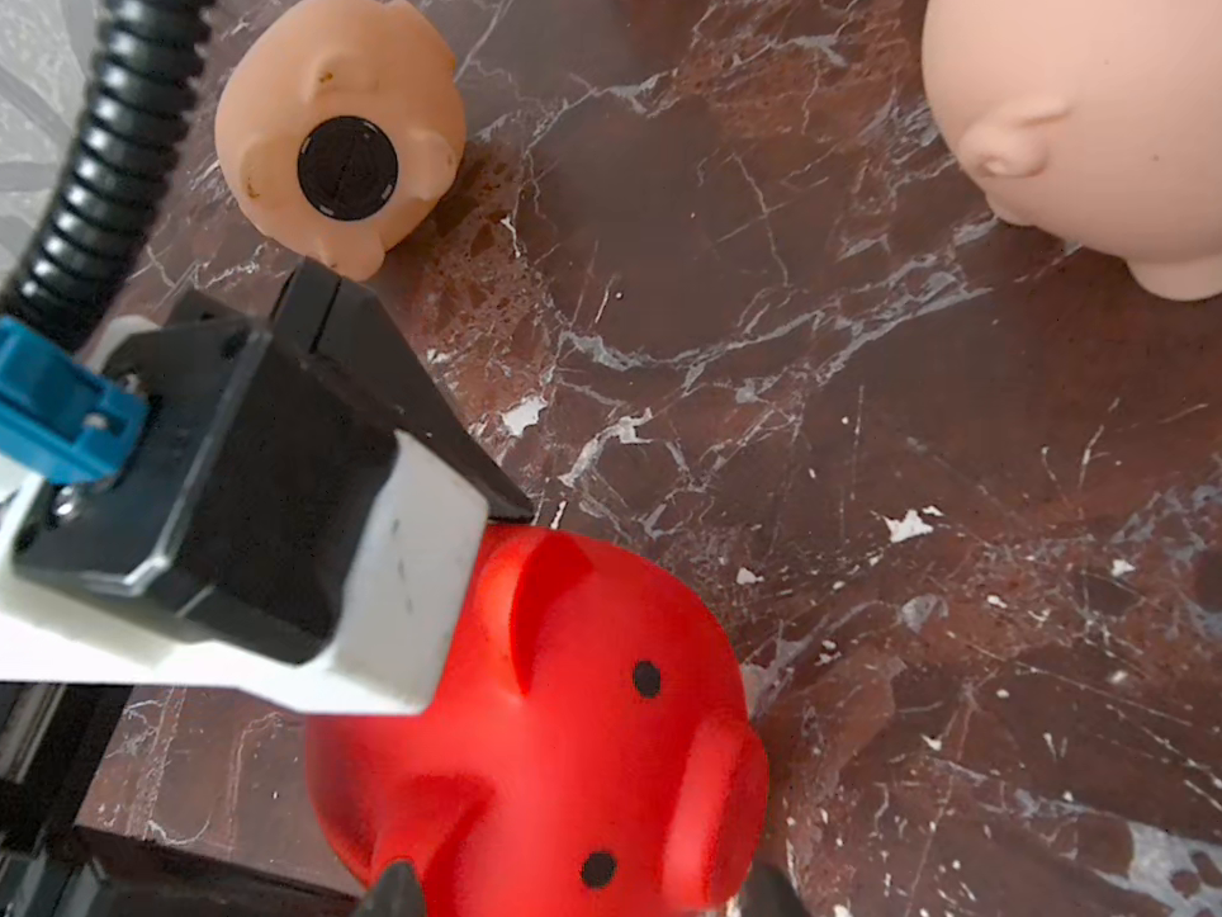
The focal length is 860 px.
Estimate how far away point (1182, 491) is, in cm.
21.2
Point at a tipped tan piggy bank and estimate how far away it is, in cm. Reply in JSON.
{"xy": [335, 151], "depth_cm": 38.1}
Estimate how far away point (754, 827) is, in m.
0.201
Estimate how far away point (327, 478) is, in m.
0.100
